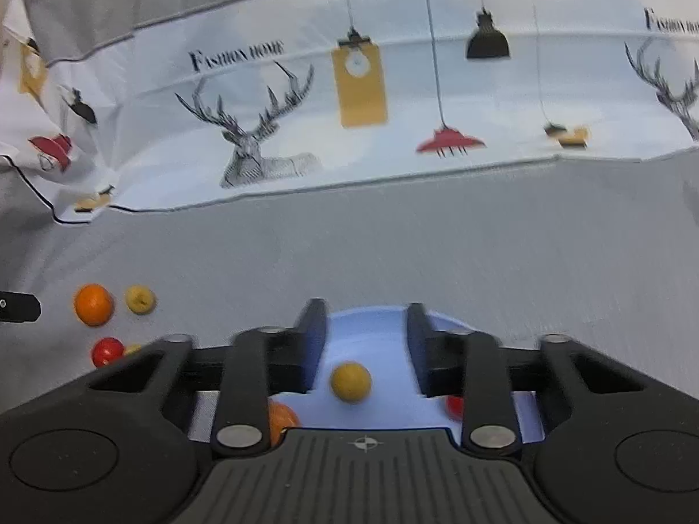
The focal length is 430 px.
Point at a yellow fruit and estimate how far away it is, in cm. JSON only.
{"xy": [350, 382], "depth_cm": 26.1}
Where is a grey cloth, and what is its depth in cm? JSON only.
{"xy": [688, 265], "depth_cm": 30.1}
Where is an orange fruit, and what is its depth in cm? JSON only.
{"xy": [94, 306], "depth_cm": 32.9}
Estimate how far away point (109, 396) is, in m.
0.060
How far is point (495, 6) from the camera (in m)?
0.484
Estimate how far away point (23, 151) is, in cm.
40.7
